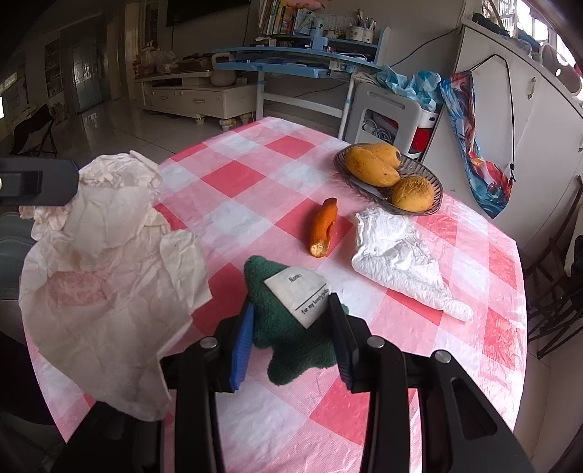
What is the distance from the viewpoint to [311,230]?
194 millimetres

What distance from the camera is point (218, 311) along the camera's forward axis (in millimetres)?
144

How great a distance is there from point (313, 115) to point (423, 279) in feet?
4.738

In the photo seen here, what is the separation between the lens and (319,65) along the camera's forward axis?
0.725 meters

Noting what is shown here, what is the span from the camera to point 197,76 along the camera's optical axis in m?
1.198

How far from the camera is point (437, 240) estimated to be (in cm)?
21.5

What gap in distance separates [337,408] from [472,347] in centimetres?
13.1

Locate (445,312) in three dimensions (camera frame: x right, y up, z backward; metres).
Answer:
(0.127, -0.061, -0.147)

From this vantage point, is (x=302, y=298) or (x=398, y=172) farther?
(x=398, y=172)

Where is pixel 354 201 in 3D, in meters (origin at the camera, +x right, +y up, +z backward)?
(0.070, 0.040, -0.243)

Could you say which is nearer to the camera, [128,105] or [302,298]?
[302,298]

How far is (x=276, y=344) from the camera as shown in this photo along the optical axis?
9.7 cm

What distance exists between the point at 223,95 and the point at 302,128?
1.140 meters

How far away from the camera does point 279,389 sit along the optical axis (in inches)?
4.45

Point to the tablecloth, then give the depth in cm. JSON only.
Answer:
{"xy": [233, 178], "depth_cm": 24.9}

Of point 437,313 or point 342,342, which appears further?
point 437,313

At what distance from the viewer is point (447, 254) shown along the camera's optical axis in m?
0.202

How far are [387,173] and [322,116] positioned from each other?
127.2 centimetres
